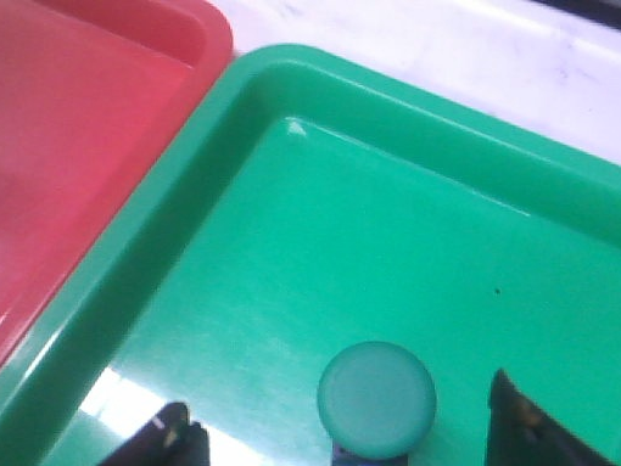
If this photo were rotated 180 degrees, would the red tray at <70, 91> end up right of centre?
Yes.
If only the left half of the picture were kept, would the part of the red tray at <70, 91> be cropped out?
No.
